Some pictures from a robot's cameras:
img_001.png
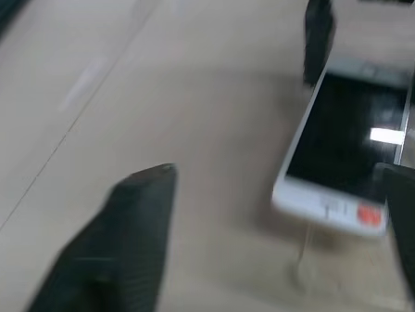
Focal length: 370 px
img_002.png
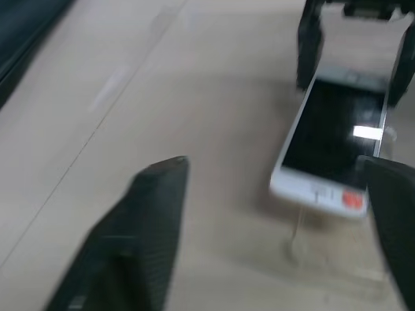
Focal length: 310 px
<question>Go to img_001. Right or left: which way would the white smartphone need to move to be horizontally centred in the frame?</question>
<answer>Left</answer>
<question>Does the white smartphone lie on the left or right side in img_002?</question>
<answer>Right</answer>
